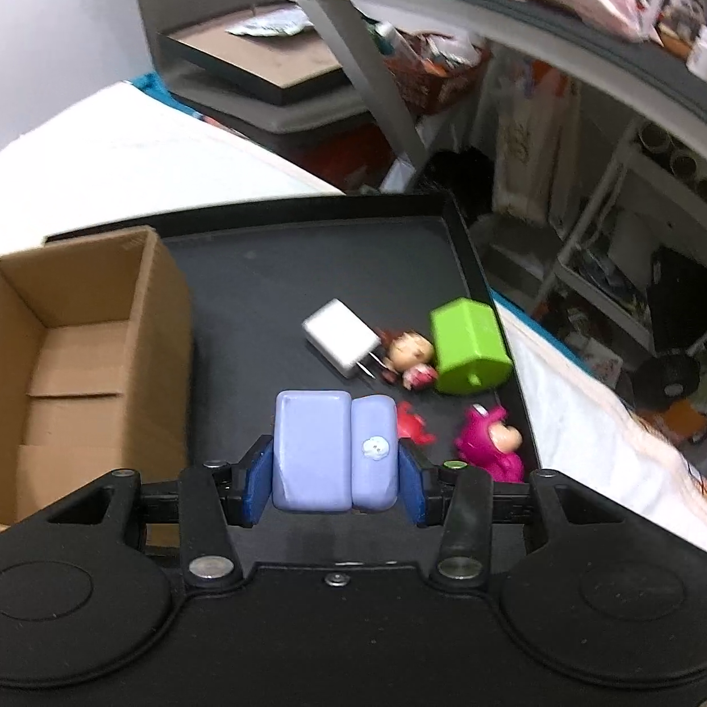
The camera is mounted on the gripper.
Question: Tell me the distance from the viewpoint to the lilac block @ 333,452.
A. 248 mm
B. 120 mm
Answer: B. 120 mm

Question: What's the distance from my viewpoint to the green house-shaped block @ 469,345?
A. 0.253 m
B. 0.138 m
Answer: A. 0.253 m

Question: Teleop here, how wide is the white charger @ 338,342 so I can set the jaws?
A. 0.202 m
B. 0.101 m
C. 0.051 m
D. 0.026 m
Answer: C. 0.051 m

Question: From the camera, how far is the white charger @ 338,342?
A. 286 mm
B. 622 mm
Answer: A. 286 mm

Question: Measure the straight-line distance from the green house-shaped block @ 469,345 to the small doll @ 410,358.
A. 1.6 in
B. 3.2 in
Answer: A. 1.6 in

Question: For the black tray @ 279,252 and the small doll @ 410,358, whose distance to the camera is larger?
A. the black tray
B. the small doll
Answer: A. the black tray

